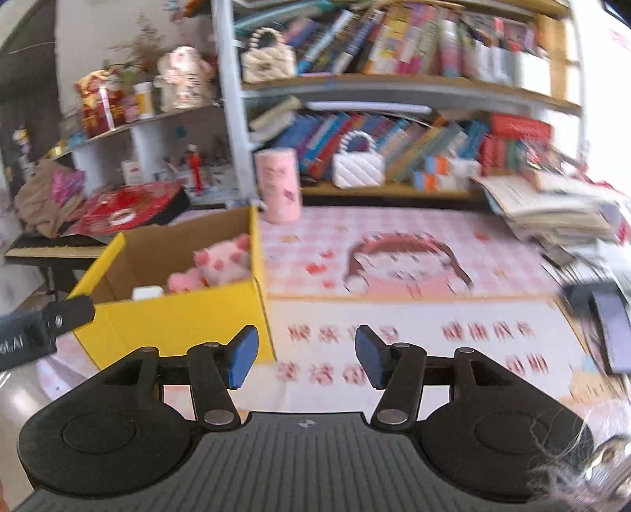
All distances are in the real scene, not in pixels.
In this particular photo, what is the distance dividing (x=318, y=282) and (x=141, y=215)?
540 millimetres

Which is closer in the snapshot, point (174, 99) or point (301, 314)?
point (301, 314)

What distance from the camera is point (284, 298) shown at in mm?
442

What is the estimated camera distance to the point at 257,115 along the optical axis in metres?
0.781

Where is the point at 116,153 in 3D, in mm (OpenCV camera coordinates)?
(-887, -512, 1121)

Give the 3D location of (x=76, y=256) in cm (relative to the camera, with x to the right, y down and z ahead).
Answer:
(-64.4, -1.4, 64.9)

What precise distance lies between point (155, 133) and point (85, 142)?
0.347 m

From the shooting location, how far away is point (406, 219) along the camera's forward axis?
650 mm

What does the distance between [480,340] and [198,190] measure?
795 millimetres

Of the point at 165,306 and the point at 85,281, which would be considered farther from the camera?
the point at 85,281

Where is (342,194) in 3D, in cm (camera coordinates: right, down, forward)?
(9.8, -17.5, 75.4)

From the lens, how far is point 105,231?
0.640 meters

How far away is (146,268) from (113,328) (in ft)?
0.719

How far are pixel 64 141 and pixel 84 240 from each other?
77.7cm

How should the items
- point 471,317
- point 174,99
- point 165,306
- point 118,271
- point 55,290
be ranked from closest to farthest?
point 165,306 → point 471,317 → point 118,271 → point 174,99 → point 55,290

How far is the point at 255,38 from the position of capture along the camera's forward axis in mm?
580

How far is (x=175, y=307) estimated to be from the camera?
0.888ft

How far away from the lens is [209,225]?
45.4cm

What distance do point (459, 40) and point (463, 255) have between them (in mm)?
542

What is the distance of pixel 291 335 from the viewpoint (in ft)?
1.224

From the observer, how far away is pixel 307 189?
766 mm

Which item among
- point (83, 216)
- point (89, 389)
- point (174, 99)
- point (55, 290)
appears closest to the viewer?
point (89, 389)
